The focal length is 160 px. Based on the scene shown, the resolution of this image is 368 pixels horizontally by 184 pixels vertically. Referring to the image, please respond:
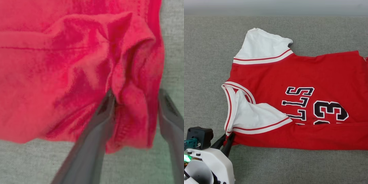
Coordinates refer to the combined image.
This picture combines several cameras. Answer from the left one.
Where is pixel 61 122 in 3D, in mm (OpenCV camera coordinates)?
(-18, 19, 110)

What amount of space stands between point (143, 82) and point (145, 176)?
6.3 cm

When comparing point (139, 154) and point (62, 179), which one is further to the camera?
point (139, 154)

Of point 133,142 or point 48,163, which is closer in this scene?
point 133,142

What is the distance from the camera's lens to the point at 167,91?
8.8 centimetres

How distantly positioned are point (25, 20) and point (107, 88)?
71mm

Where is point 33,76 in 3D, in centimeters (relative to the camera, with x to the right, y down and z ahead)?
(-3.6, -1.0, 11.2)

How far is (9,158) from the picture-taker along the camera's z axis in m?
0.131

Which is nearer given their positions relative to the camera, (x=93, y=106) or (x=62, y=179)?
(x=62, y=179)

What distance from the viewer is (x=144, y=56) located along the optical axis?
8.8 centimetres

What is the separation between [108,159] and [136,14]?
9.4 centimetres

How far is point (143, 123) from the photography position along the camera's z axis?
92 millimetres

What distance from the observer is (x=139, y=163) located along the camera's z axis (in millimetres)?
101

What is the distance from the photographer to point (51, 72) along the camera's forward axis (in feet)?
0.354

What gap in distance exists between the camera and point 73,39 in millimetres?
100

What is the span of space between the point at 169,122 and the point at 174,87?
28 millimetres

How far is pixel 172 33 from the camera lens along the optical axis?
0.084 metres
